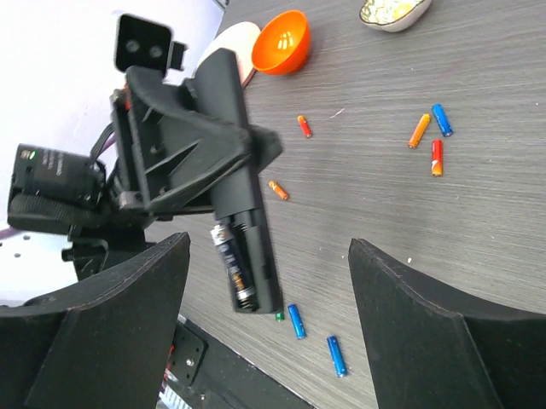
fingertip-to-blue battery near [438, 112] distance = 330 mm.
